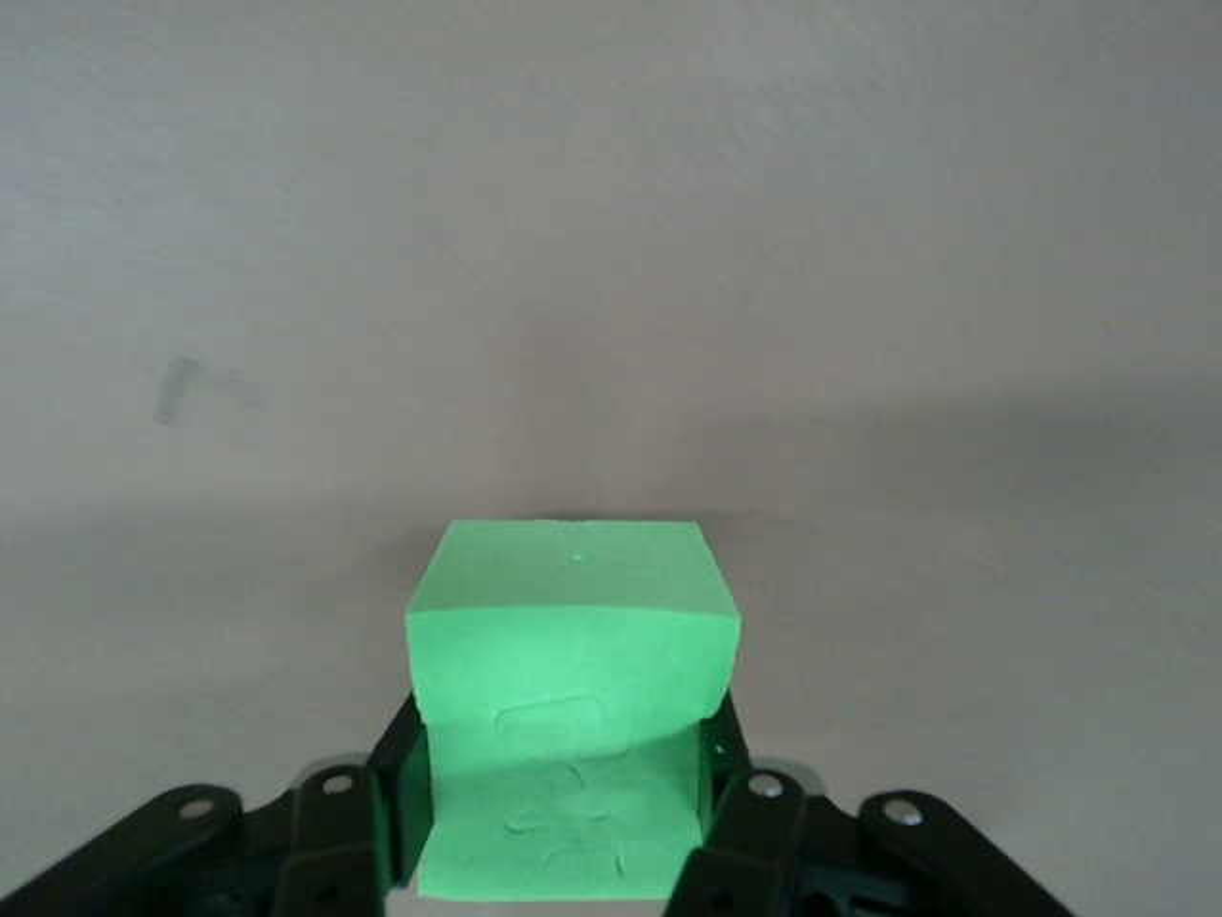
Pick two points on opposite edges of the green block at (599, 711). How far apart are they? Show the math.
Real size ≈ 5.4 cm
Endpoints: (422, 711), (713, 711)
Size in pixels = 713 - 422 = 291 px
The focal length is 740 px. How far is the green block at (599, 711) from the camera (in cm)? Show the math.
Depth = focal length × real size / size in pixels = 740 × 5.4 / 291 = 13.7 cm
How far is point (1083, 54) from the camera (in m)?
0.20
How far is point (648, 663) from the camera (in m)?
0.14
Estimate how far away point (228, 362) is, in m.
0.20
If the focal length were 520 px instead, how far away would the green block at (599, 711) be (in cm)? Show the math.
Depth = focal length × real size / size in pixels = 520 × 5.4 / 291 = 9.6 cm
